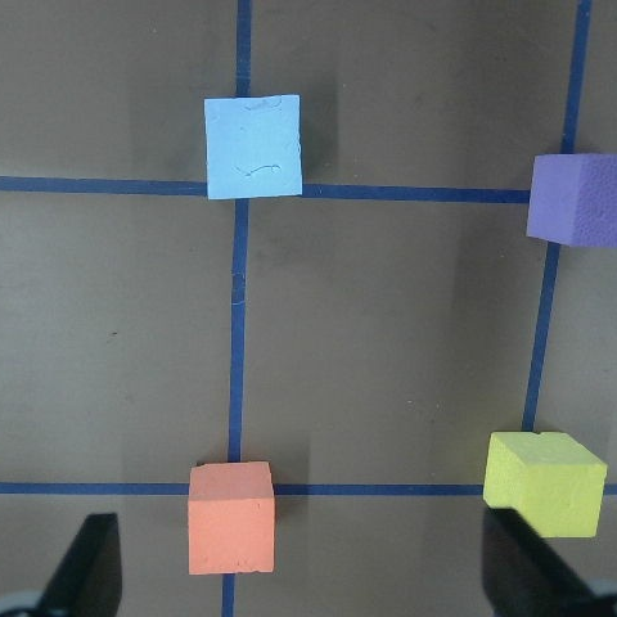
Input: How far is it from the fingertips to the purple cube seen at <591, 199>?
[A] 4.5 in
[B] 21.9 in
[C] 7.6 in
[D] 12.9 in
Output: D
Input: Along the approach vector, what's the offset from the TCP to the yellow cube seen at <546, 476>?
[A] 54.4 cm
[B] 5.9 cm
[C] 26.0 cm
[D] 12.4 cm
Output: C
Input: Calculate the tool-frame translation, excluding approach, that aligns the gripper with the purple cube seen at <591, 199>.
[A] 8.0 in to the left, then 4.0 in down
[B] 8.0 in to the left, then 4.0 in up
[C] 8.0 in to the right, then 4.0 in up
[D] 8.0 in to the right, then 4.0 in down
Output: C
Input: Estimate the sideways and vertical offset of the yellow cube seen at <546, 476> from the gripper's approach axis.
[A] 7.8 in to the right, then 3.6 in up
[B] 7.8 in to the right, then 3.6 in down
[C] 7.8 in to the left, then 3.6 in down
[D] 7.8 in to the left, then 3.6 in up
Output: B
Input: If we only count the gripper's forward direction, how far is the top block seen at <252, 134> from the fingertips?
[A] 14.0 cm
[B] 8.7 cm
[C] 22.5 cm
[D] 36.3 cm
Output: C
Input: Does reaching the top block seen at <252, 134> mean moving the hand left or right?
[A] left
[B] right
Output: A
